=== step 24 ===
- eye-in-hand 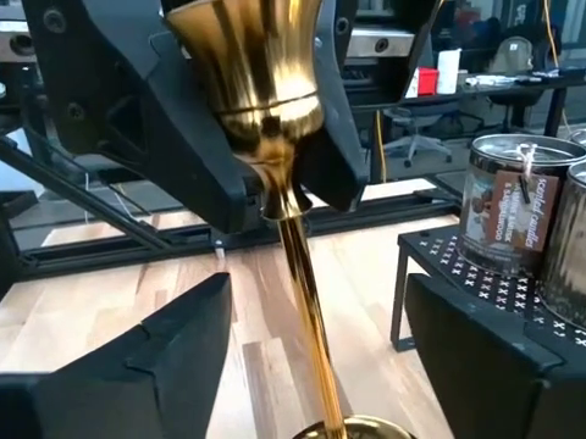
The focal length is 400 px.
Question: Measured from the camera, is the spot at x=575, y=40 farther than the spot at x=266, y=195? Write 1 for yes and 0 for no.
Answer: 1

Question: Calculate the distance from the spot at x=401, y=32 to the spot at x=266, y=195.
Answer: approx. 4.3 inches

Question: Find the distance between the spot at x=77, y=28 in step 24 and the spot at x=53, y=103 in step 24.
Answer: approx. 0.9 inches

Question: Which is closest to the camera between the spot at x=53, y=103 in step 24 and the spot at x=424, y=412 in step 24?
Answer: the spot at x=53, y=103 in step 24

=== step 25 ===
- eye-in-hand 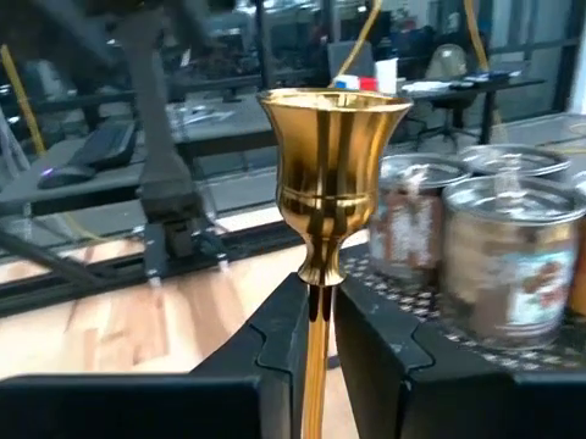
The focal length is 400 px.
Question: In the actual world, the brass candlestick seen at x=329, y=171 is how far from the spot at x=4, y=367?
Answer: approx. 21.9 inches

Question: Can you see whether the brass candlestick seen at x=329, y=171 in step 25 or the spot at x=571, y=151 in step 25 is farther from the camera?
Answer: the spot at x=571, y=151 in step 25

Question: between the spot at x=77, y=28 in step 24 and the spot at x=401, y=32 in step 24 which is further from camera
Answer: the spot at x=401, y=32 in step 24

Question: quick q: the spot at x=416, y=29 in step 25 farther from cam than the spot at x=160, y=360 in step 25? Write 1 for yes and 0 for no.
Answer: 1

